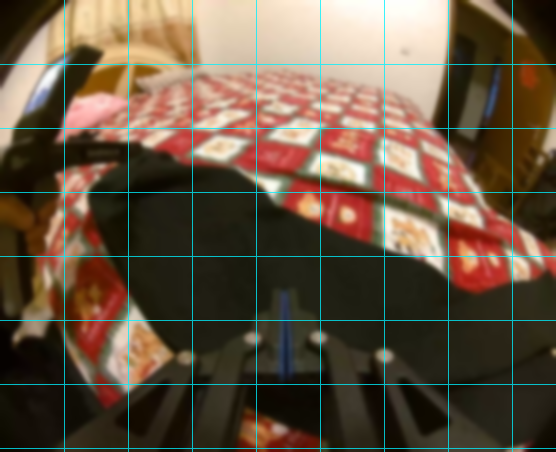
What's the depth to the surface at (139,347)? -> roughly 12.9 centimeters
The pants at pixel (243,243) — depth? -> roughly 16.5 centimeters
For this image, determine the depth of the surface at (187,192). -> roughly 20.6 centimeters
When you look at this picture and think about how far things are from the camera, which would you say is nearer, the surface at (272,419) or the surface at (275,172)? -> the surface at (272,419)
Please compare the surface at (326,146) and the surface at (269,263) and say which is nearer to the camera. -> the surface at (269,263)
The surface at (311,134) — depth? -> roughly 35.1 centimeters
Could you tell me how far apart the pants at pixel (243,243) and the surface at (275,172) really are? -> roughly 13.5 centimeters
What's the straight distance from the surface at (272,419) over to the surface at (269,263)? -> roughly 11.3 centimeters
